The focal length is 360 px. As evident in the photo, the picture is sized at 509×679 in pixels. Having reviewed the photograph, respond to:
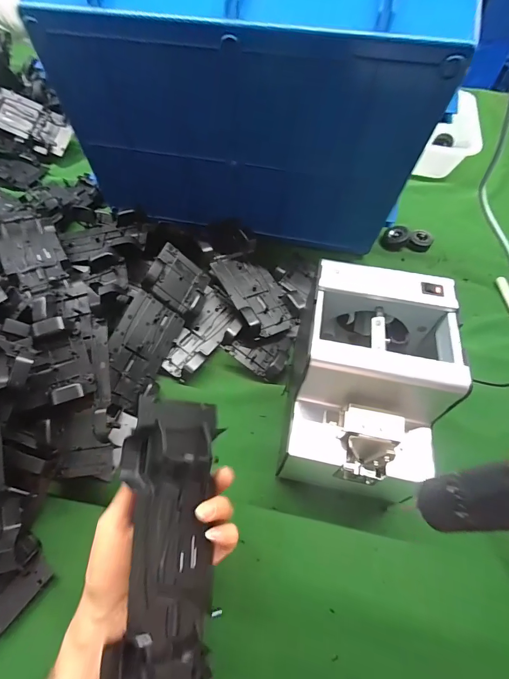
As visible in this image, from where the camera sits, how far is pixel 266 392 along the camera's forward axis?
1.414 feet

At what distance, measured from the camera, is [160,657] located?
215mm

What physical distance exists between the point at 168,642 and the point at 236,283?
371 millimetres

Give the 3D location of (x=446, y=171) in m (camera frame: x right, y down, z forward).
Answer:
(0.346, -0.303, 0.707)

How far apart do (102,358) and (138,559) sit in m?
0.19

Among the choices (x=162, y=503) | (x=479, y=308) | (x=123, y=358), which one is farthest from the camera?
(x=479, y=308)

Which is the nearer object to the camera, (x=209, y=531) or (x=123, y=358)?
(x=209, y=531)

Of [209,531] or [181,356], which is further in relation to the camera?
[181,356]

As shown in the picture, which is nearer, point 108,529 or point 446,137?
point 108,529

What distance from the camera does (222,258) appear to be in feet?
1.61

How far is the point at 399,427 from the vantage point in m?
0.31

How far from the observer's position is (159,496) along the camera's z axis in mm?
239

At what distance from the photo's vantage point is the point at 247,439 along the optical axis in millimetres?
394

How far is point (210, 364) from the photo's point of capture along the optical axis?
44.5cm

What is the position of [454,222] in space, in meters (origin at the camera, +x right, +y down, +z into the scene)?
(0.324, -0.189, 0.632)

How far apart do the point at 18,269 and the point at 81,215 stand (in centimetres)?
15.1

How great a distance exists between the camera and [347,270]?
13.81 inches

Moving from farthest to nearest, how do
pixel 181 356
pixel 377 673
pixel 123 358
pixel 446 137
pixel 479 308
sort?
1. pixel 446 137
2. pixel 479 308
3. pixel 181 356
4. pixel 123 358
5. pixel 377 673

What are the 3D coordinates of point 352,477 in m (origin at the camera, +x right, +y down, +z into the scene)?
(0.084, 0.123, 0.316)

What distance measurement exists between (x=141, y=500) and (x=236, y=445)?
6.41 inches

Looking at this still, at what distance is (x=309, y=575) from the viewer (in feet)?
1.09

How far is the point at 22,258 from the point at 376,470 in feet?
1.48

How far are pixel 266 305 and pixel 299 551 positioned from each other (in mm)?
275
